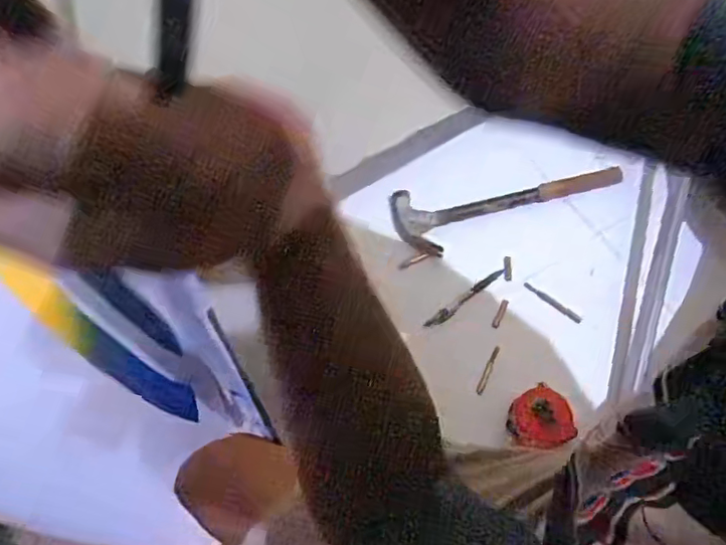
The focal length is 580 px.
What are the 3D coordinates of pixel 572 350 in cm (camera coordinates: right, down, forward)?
(27.6, 10.3, 75.9)

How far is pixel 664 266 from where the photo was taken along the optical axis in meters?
0.749

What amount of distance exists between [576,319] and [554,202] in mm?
175

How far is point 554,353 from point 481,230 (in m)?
0.199

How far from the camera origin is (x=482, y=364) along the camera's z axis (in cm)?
75.4

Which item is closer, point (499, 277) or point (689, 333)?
point (689, 333)

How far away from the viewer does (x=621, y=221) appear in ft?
2.632

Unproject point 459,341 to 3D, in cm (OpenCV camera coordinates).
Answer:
(12.8, 9.2, 76.6)

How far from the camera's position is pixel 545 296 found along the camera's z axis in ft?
2.596

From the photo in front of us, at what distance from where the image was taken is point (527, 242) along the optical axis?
2.682 ft

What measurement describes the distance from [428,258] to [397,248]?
0.046m

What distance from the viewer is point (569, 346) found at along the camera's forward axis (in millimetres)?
762

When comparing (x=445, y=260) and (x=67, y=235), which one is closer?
(x=67, y=235)

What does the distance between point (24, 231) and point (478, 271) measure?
710 millimetres

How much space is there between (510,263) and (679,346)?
0.764 ft

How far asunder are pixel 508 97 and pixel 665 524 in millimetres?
222

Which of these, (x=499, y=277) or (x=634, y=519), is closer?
(x=634, y=519)

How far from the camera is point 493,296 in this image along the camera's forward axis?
0.795 meters

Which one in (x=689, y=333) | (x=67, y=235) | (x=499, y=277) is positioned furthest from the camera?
(x=499, y=277)

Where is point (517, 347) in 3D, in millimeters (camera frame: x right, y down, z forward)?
(205, 100, 766)

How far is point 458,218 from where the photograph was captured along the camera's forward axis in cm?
83.2

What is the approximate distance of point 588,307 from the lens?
776 mm

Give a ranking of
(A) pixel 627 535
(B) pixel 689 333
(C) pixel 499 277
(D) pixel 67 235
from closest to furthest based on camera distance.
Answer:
(D) pixel 67 235
(A) pixel 627 535
(B) pixel 689 333
(C) pixel 499 277
